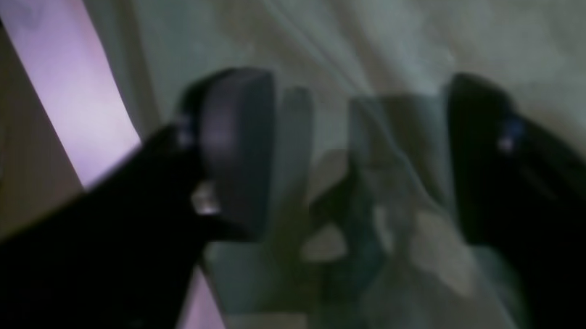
pixel (553, 9) observed depth: 10.9 centimeters
pixel (43, 54) camera range: 24.7 centimeters
closer to camera (pixel (98, 20) vs pixel (484, 56)): pixel (484, 56)
pixel (555, 150) camera depth: 7.0 centimeters
depth reading for pixel (359, 193): 13.6 centimeters
camera depth of pixel (566, 5): 10.7 centimeters
